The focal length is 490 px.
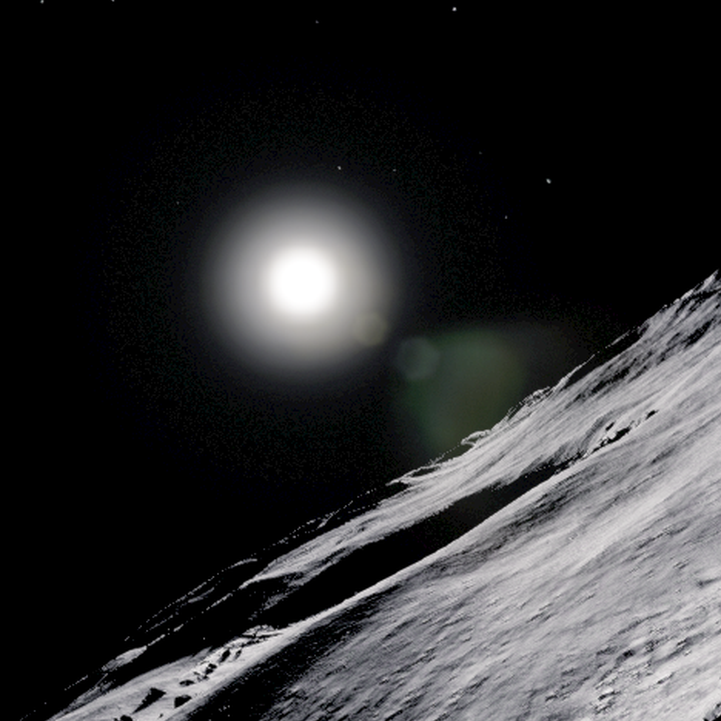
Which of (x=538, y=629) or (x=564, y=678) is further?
(x=538, y=629)

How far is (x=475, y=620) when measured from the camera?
3716 cm

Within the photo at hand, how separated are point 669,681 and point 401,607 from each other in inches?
1641

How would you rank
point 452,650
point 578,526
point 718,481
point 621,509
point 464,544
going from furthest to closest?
point 464,544, point 578,526, point 621,509, point 452,650, point 718,481

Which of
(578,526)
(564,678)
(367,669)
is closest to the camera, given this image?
(564,678)

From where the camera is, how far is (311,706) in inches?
1660

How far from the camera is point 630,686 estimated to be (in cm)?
1784

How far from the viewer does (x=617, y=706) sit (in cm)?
1729

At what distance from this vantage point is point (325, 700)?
41392 mm

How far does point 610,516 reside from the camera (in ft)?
146

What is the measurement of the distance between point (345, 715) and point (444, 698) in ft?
37.7

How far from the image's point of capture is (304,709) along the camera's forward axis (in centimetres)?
4267

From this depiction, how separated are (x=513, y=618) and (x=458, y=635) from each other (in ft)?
19.3

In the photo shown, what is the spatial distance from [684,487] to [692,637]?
21.9m

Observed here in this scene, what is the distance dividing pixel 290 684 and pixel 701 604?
43193 mm

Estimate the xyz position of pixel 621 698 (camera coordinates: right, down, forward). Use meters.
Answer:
(9.44, 12.11, 17.58)

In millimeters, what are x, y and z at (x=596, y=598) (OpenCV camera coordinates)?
(12817, 12775, 26225)

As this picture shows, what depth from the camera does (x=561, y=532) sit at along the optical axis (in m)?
50.7

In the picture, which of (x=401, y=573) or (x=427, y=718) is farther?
(x=401, y=573)

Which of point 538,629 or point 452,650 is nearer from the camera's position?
point 538,629

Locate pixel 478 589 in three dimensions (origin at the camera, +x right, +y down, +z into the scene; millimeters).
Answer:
(11009, 20922, 45376)

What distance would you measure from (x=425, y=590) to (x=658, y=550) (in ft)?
114

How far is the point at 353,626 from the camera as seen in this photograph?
5638 centimetres
